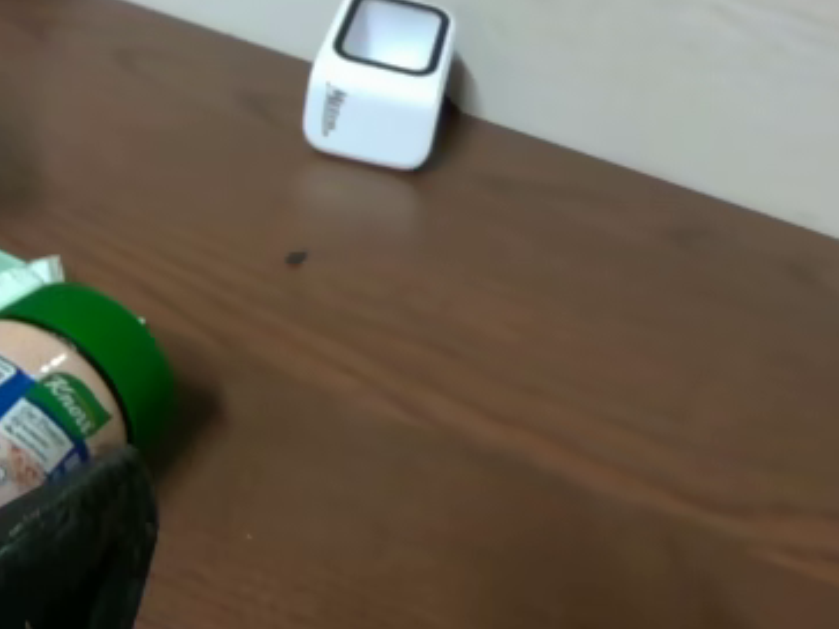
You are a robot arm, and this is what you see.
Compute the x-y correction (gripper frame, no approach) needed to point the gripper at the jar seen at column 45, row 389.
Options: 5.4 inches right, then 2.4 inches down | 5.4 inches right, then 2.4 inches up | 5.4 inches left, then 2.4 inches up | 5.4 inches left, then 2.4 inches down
5.4 inches left, then 2.4 inches down
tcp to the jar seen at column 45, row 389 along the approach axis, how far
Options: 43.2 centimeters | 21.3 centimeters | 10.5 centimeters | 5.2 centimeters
10.5 centimeters
